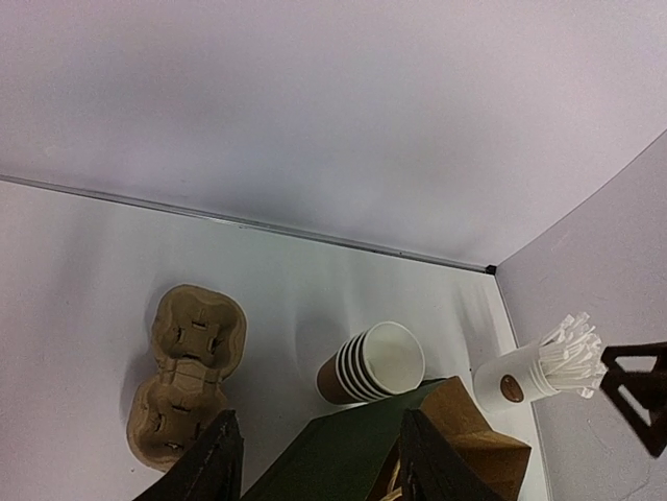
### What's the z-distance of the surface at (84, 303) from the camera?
around 15.1 inches

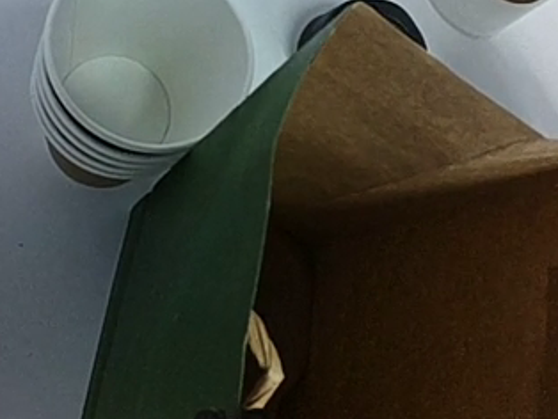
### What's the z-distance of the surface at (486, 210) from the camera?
around 8.9 inches

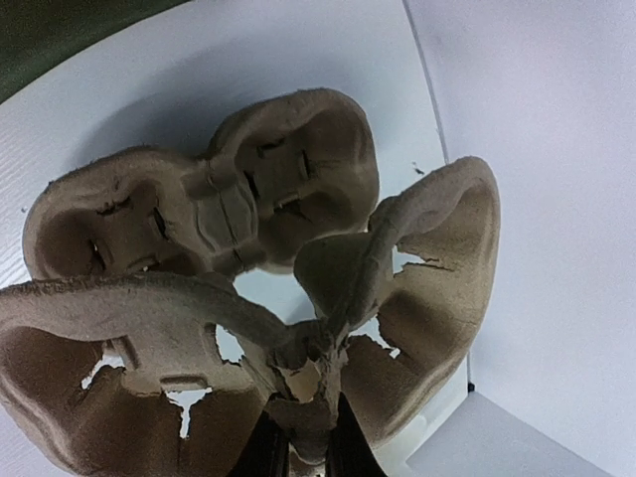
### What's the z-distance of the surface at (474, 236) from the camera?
around 5.2 inches

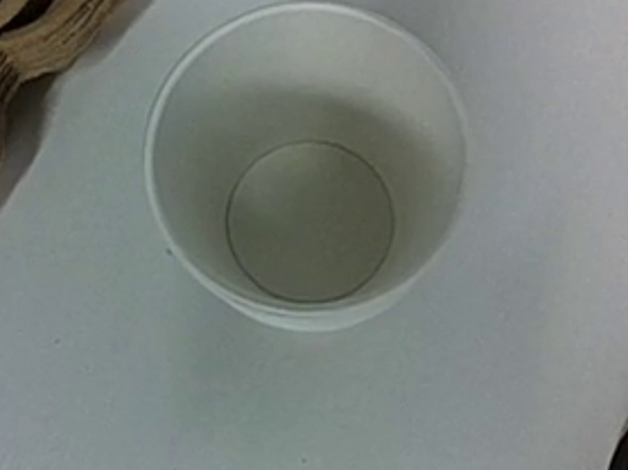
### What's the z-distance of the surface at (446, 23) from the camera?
around 14.7 inches

